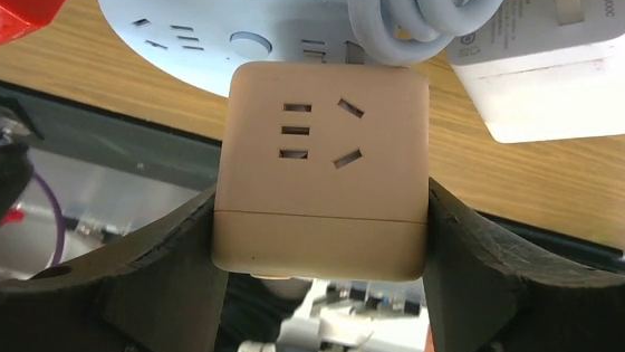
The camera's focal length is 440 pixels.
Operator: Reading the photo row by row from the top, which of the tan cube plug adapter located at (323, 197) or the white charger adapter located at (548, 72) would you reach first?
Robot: the white charger adapter
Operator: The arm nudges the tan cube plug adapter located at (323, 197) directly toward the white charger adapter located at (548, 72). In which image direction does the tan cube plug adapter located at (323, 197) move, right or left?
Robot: right
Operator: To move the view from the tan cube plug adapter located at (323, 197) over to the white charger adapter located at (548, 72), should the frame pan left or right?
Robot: right
